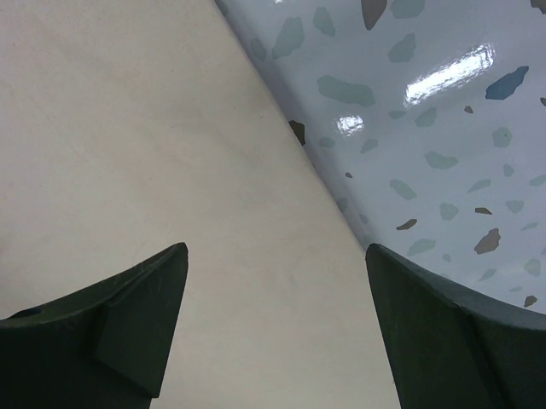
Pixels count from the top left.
The actual distance between the point at (295, 197) and the point at (128, 332) is close to 14.6 centimetres.
The actual distance between the point at (268, 81) and the point at (58, 287) is close to 30.7 centimetres.
The actual distance between the point at (485, 69) and the point at (195, 16) is close to 14.5 centimetres.
From where the picture was taken, the point at (295, 197) is about 22.0 centimetres away.
The point at (524, 109) has a depth from the camera of 16.9 centimetres.
The camera is separated from the point at (485, 69) by 16.1 centimetres.
Looking through the camera, the point at (128, 332) is about 9.0 centimetres away.
Of the point at (58, 287) and the point at (195, 16), the more remote from the camera is the point at (58, 287).
